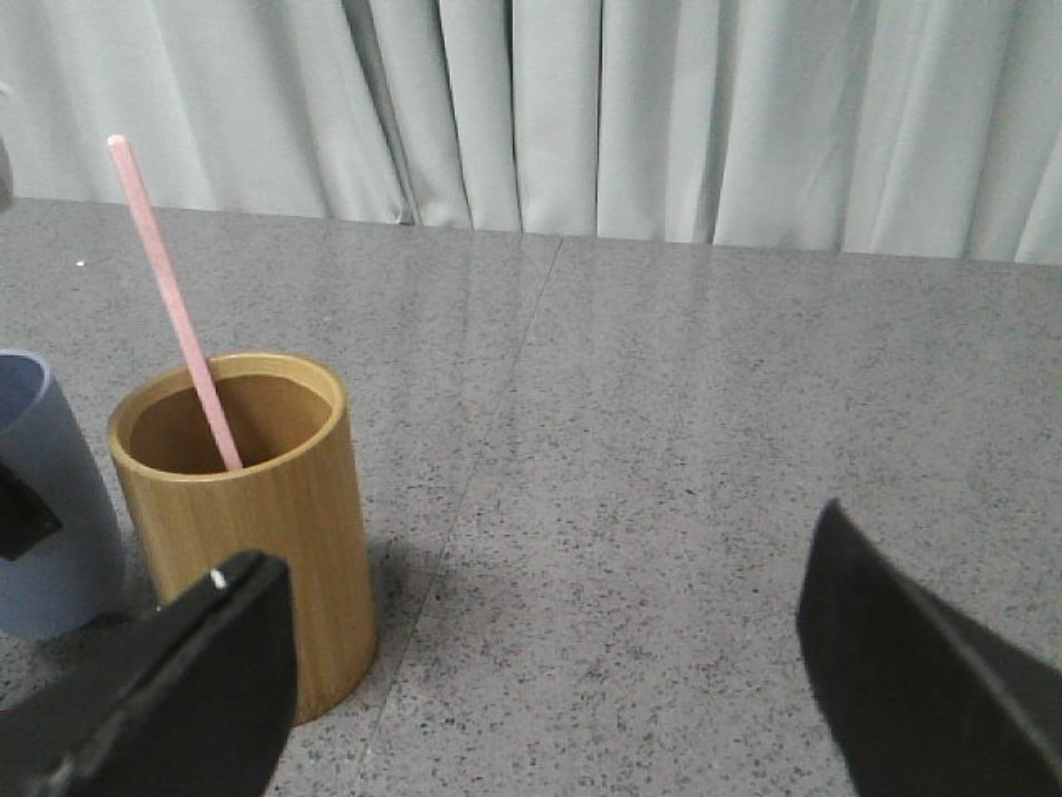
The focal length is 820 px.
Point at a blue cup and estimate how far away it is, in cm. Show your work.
Pixel: (60, 543)
Endpoints: (62, 394), (62, 633)
Apparent size = 633 − 394 = 239 px
Real size ≈ 10.1 cm
Distance from the camera = focal length × real size / apparent size = 820 × 10.1 / 239 = 34.7 cm
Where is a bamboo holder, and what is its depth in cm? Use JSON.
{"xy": [292, 505], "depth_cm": 28.0}
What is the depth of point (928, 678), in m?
0.082
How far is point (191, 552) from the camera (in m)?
0.278
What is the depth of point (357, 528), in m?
0.322
